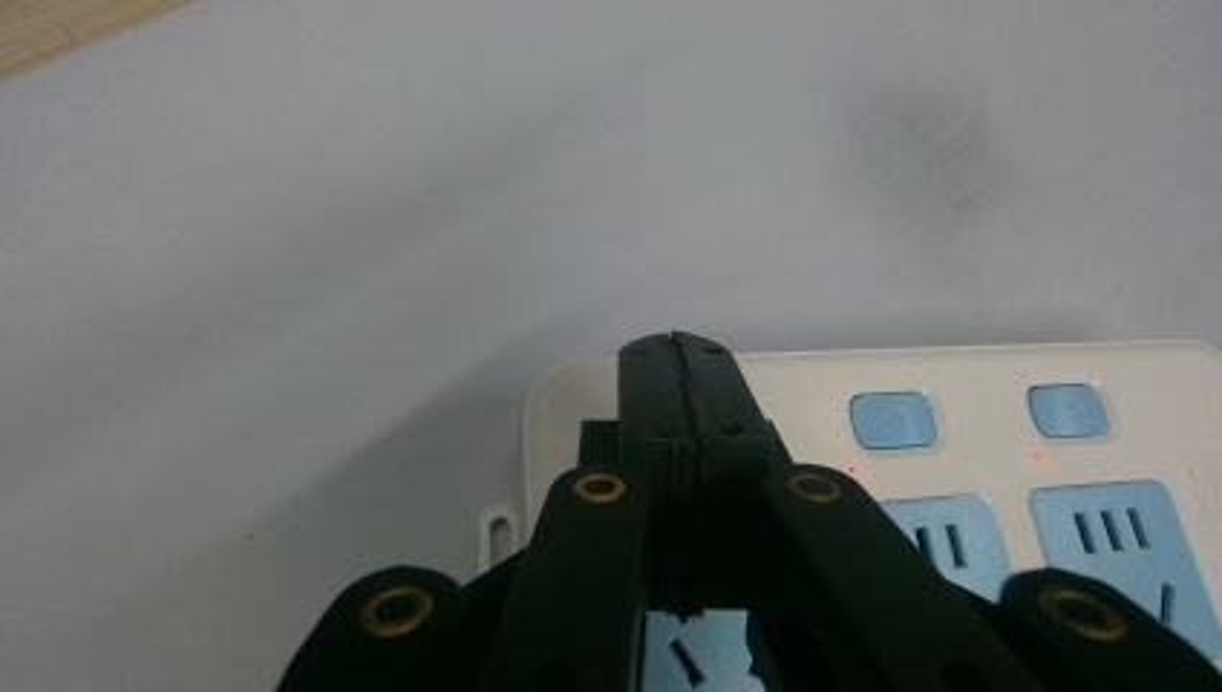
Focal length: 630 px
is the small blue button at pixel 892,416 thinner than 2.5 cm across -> yes
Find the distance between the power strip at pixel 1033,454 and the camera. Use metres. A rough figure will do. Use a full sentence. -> The z-distance from the camera to the power strip at pixel 1033,454 is 0.13 m.
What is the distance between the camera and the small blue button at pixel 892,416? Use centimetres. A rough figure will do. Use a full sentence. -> Measured from the camera, the small blue button at pixel 892,416 is 13 cm away.
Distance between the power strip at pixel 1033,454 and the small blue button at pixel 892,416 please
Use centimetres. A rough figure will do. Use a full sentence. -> The estimated distance from the small blue button at pixel 892,416 to the power strip at pixel 1033,454 is 3 cm.
